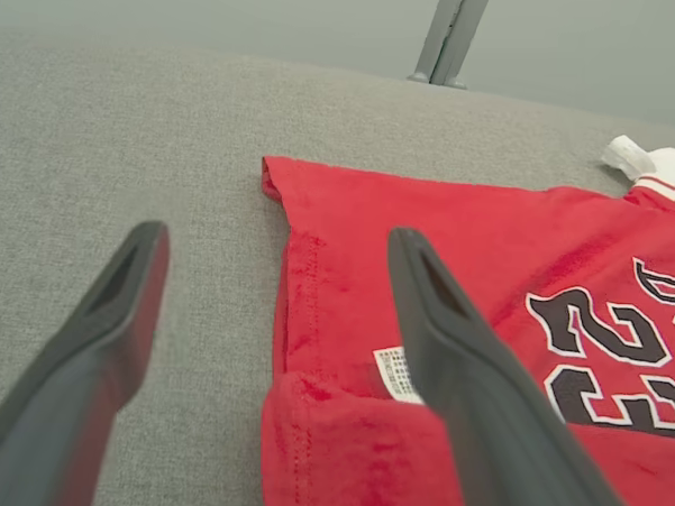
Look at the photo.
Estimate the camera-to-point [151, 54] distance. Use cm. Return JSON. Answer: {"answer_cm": 45.1}
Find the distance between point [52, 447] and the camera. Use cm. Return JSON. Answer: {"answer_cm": 6.2}
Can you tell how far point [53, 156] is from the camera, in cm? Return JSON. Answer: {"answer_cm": 30.7}
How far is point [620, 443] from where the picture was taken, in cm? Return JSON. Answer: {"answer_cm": 25.4}
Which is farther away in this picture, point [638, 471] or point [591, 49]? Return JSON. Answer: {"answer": "point [591, 49]"}
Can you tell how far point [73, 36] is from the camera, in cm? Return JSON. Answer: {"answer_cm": 45.2}
